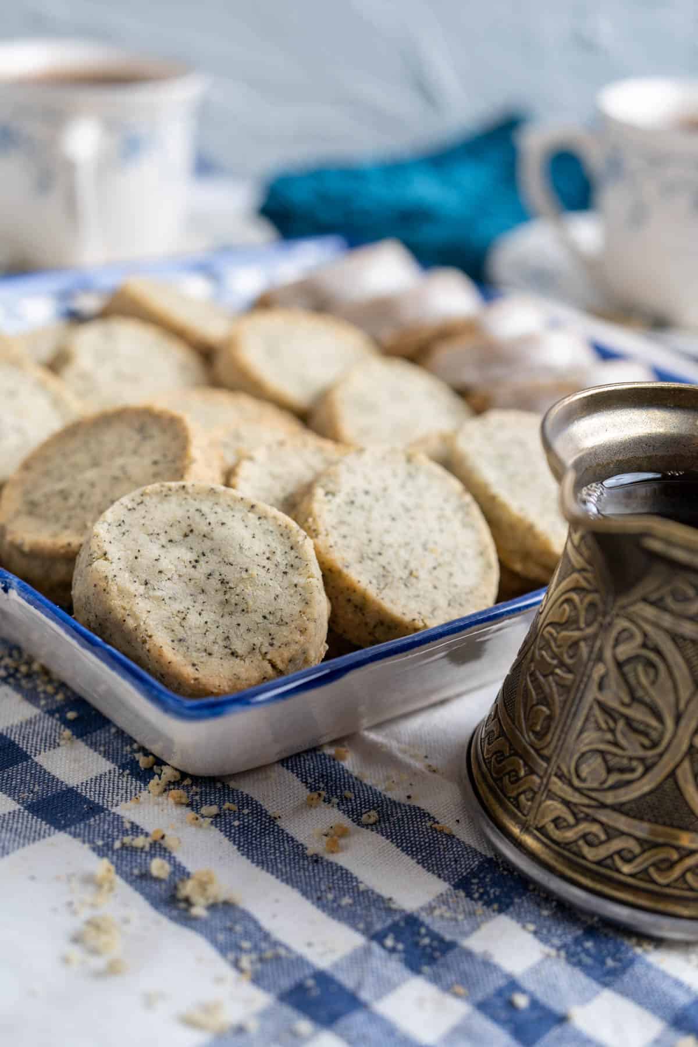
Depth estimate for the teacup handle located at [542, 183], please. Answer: Approximately 0.571 m
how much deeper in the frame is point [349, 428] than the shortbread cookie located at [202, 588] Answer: Approximately 0.077 m
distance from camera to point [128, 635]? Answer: Approximately 0.366 m
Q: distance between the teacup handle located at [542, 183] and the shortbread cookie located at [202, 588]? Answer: Approximately 0.256 m
